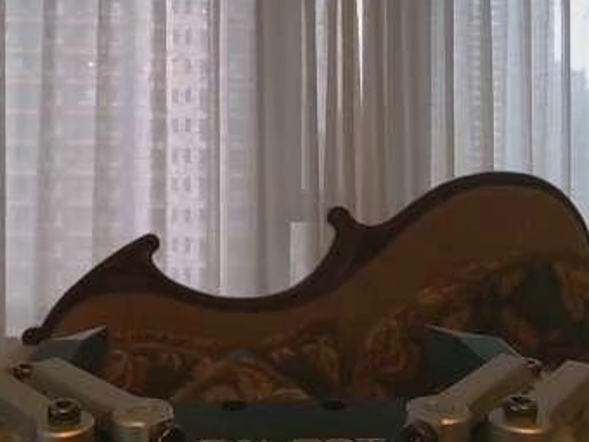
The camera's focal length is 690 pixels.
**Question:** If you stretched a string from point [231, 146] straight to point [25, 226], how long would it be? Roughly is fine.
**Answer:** 0.8m

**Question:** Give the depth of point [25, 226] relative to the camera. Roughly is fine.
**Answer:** 2.4m

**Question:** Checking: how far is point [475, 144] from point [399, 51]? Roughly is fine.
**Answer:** 0.5m

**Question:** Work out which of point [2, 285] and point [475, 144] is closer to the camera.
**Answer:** point [2, 285]

